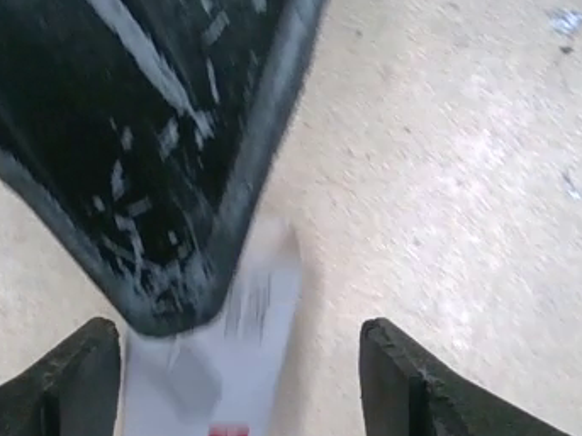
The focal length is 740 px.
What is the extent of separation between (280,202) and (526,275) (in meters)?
0.061

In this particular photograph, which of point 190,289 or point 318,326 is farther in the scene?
point 318,326

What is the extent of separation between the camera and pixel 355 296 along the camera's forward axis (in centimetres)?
17.2

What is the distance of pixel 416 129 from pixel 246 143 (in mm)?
89

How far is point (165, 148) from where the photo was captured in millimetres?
84

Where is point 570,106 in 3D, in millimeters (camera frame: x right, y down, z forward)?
(62, -25, 169)

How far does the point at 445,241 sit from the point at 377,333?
0.150 feet

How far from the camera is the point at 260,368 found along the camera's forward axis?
149 millimetres

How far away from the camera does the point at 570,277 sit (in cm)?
17.7

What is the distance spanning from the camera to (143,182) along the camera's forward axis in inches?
3.40

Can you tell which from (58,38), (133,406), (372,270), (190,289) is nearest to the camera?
(58,38)

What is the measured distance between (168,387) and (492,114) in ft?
0.302

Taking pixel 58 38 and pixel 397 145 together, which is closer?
pixel 58 38

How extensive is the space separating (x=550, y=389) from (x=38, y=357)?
0.405 ft

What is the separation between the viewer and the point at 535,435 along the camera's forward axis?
88 millimetres

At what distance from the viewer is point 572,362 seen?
181mm

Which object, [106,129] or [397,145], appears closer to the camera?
[106,129]

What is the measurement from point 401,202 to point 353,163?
0.047 ft

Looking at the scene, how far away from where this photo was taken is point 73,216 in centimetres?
8.9

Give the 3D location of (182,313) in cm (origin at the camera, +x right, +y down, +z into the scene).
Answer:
(-1.5, 1.3, 9.9)

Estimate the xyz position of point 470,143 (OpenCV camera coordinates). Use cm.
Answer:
(4.0, -1.6, 16.8)

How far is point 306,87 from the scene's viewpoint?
16.1 centimetres

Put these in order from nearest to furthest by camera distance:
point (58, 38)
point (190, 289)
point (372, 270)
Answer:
point (58, 38) < point (190, 289) < point (372, 270)
